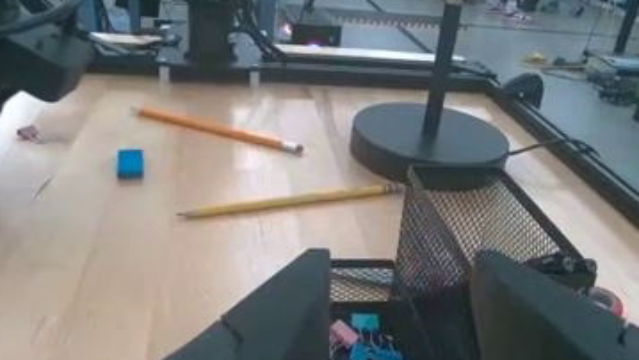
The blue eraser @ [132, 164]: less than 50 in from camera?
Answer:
yes
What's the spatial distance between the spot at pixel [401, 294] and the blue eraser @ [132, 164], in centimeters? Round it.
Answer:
26 cm
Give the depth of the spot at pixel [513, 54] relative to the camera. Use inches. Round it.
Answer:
135 in
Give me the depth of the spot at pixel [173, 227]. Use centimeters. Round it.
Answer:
42 cm
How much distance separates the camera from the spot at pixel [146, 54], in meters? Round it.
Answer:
0.70 m
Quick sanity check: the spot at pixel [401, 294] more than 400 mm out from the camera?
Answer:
no
